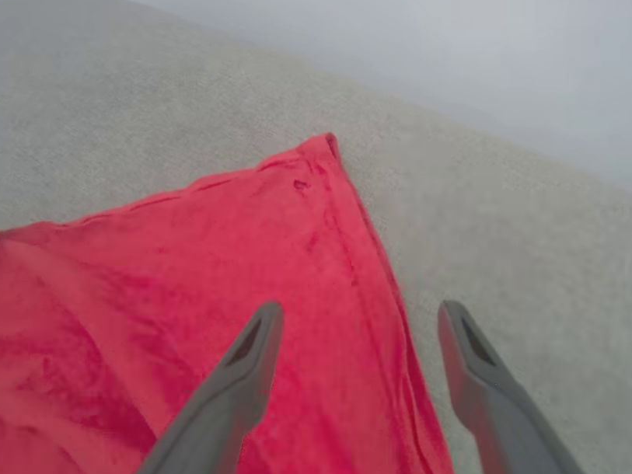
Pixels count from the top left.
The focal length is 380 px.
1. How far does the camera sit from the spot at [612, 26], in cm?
Approximately 27.7 centimeters.
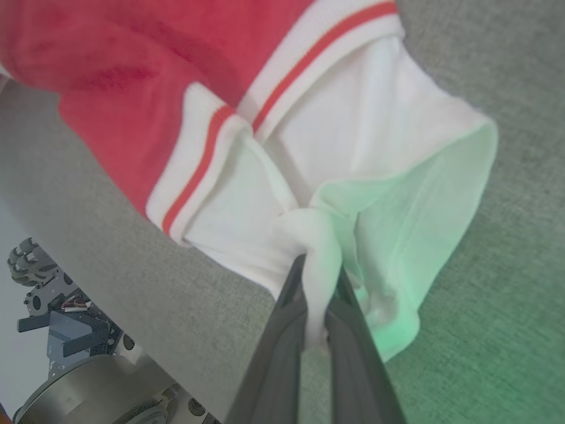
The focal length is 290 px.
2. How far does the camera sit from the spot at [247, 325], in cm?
Approximately 12.4 centimeters.
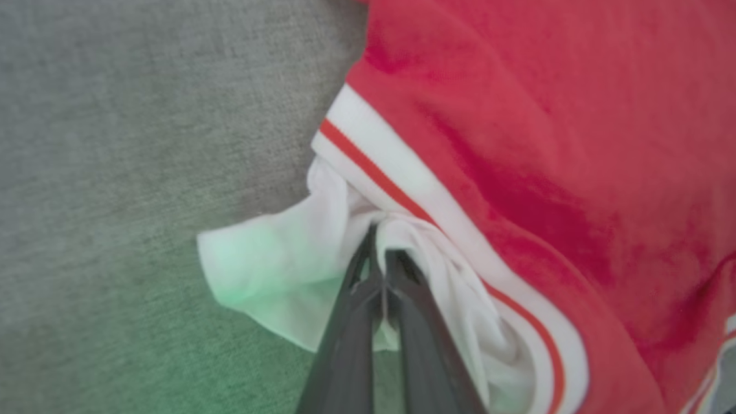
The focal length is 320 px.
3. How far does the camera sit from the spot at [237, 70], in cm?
Approximately 8.7 centimeters.
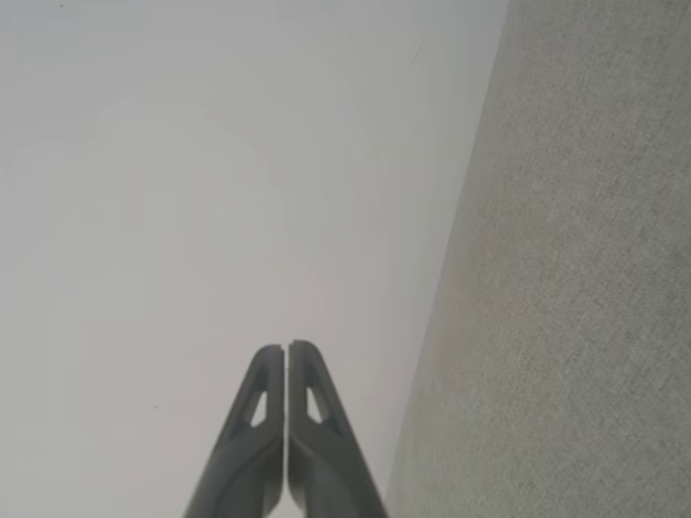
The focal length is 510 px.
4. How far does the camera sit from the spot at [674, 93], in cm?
Approximately 19.2 centimeters.
